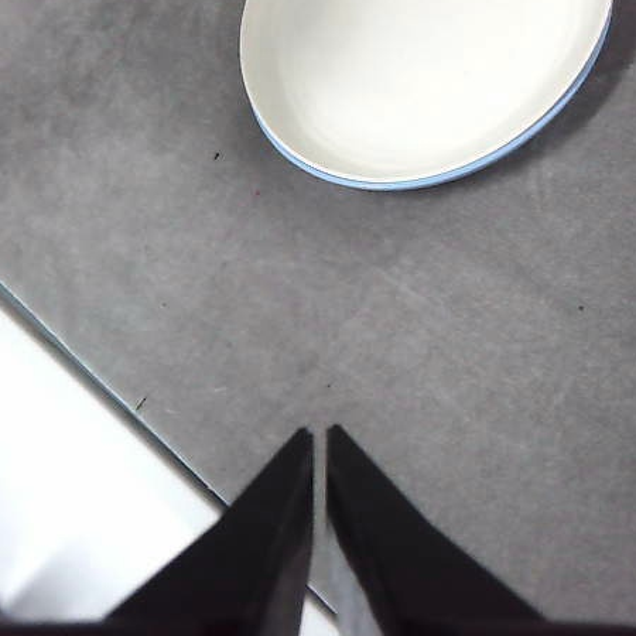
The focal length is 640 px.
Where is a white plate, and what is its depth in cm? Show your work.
Pixel: (397, 71)
Edges: (243, 73), (587, 73)
Size in the image = 587 - 243 = 344 px
Real size ≈ 18.7 cm
Depth = focal length × real size / size in the image = 640 × 18.7 / 344 = 34.8 cm
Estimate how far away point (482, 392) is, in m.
0.300
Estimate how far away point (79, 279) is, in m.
0.409
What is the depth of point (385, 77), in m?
0.366
